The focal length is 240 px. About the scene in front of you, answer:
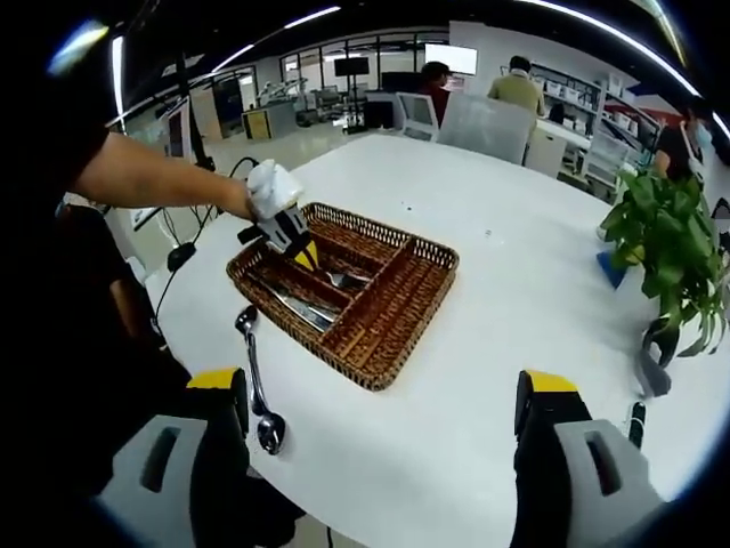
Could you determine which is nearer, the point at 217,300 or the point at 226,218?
the point at 217,300

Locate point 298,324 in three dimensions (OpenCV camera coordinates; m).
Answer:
(-0.126, 0.091, 0.354)

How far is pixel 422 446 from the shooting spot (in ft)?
0.746

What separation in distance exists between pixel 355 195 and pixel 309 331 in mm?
413

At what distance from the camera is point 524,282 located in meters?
0.397

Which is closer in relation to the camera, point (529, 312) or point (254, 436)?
point (254, 436)

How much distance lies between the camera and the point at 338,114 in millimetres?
5106

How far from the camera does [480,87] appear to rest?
11.825ft

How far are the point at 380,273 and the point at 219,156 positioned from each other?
5.683 meters

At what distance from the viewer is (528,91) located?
1.316 metres

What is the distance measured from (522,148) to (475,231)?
26.99 inches

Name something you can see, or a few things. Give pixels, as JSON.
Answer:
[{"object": "leafy green potted plant", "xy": [667, 246]}]

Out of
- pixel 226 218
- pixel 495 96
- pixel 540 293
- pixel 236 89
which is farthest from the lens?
pixel 236 89

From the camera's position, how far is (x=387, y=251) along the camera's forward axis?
46.0 centimetres

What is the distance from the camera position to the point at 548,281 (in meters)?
0.395

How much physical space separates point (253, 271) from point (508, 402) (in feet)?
1.622

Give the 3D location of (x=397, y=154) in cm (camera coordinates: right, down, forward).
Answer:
(7.3, -43.4, 86.4)

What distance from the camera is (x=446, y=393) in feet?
0.905
